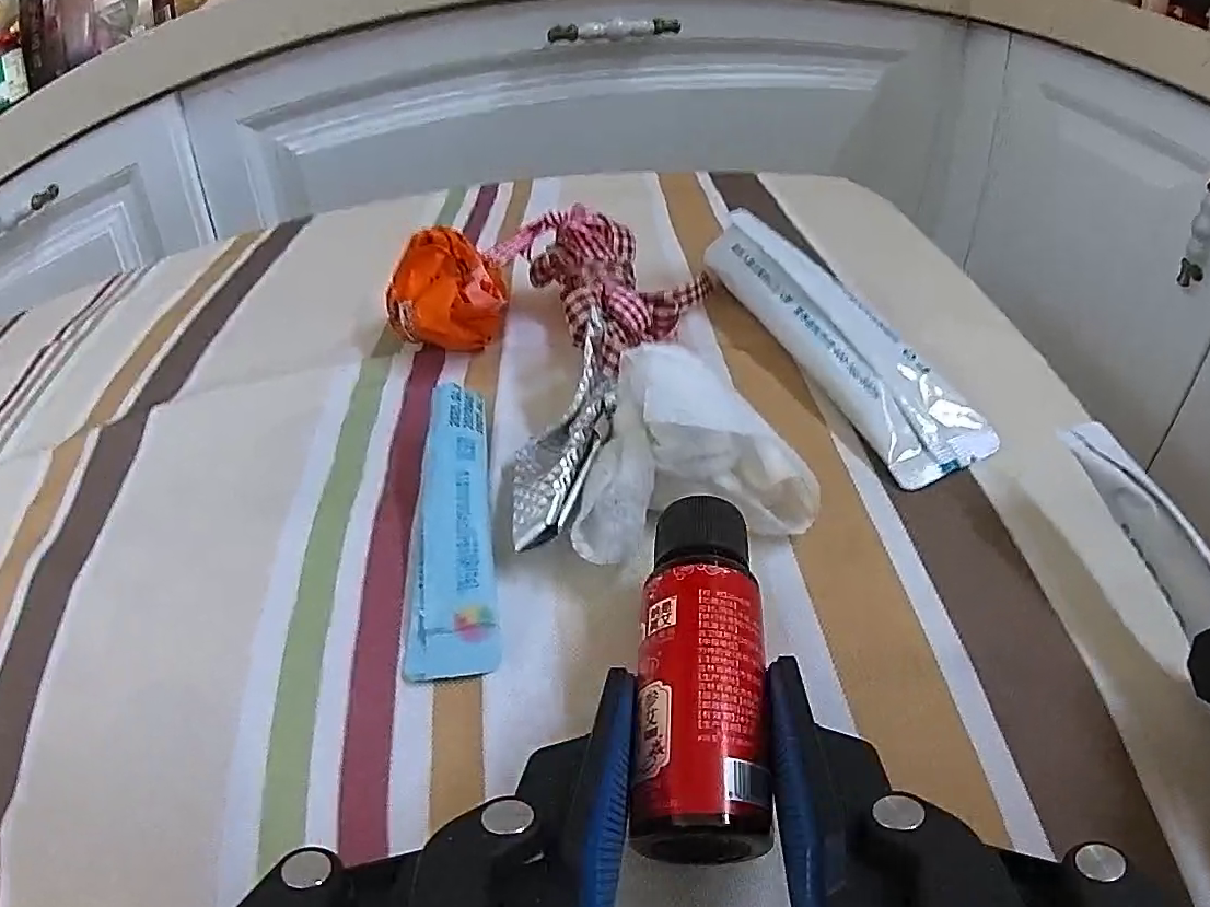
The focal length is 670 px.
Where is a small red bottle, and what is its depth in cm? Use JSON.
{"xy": [699, 777], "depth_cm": 9.8}
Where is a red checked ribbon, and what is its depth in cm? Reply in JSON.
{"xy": [590, 258], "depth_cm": 22.7}
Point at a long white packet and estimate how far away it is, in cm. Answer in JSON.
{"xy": [906, 411], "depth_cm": 19.3}
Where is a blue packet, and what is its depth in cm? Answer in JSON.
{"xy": [450, 628], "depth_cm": 14.1}
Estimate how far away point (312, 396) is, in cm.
20.8
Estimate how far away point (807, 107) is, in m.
0.599
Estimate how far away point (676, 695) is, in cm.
10.8
